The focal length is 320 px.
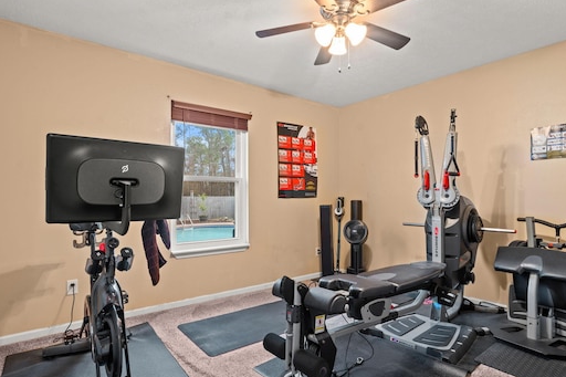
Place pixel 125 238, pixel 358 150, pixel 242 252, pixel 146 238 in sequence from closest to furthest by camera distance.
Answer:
pixel 146 238 < pixel 125 238 < pixel 242 252 < pixel 358 150

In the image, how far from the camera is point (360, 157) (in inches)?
183

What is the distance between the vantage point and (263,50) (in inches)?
121

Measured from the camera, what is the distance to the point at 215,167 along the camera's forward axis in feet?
12.2

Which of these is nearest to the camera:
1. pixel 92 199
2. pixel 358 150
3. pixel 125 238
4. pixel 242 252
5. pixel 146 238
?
pixel 92 199

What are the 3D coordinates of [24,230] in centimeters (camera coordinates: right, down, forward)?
(-210, 34, 253)

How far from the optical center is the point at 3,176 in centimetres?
246

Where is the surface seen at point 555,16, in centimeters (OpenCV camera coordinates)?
(208, -132, 260)

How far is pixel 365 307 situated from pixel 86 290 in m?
2.38

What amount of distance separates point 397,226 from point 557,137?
1.82m

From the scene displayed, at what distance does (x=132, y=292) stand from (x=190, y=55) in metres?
2.36

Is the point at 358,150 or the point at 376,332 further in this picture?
the point at 358,150

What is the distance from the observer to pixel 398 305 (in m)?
2.61

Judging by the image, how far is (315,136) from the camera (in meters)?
4.66

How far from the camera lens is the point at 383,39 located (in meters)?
2.39

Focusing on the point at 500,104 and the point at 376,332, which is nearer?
the point at 376,332

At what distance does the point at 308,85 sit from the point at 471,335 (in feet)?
10.0

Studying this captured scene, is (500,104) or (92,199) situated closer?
(92,199)

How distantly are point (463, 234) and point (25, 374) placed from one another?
351cm

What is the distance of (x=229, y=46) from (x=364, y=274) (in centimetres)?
231

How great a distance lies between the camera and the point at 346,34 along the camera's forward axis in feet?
7.55

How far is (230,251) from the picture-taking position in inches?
146

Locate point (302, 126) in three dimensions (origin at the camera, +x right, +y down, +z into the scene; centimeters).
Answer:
(26, -85, 450)
